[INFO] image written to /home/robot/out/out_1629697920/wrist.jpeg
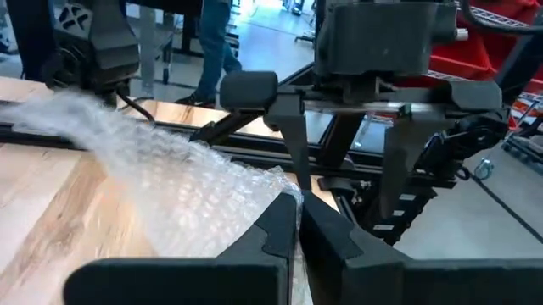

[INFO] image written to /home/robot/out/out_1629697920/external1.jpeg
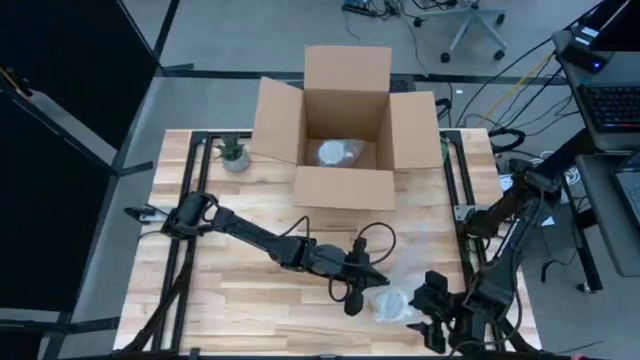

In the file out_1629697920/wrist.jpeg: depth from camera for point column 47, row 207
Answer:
about 308 millimetres
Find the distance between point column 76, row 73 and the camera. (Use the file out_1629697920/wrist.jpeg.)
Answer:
about 324 millimetres
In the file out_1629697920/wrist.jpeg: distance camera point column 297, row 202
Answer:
about 93 millimetres
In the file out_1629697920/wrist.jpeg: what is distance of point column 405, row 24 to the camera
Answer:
about 148 millimetres
